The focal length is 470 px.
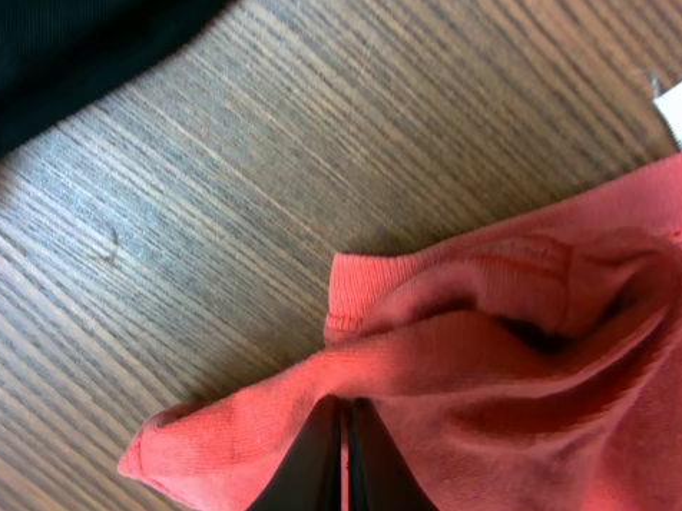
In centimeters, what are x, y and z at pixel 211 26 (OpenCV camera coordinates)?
(-2.9, -5.1, 10.3)

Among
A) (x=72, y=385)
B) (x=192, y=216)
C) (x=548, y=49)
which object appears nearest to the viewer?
(x=548, y=49)

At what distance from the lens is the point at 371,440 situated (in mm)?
73

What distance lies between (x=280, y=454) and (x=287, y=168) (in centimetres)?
7.1

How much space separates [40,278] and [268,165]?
74mm

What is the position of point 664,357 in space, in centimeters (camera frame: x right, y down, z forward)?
(6.9, 2.2, 9.7)

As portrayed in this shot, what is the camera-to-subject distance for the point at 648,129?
99 millimetres

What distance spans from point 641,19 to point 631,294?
57 millimetres

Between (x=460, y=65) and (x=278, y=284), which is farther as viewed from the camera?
(x=278, y=284)

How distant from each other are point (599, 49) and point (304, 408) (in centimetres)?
10.4

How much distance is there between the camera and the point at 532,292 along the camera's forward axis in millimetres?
102

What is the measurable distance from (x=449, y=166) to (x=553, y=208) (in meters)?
0.025

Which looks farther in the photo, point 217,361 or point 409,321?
point 217,361

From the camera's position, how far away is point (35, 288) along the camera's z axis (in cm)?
13.1

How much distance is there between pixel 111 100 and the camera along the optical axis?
0.363 ft

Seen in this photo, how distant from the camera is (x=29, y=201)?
12.2 cm

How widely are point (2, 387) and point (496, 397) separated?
5.76 inches

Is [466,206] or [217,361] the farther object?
[217,361]

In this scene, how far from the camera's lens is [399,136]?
106 mm

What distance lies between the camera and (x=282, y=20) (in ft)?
0.330

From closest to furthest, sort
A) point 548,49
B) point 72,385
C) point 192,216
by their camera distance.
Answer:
point 548,49, point 192,216, point 72,385

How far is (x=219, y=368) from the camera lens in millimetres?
133

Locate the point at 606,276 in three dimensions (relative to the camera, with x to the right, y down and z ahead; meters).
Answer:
(0.058, 0.005, 0.100)
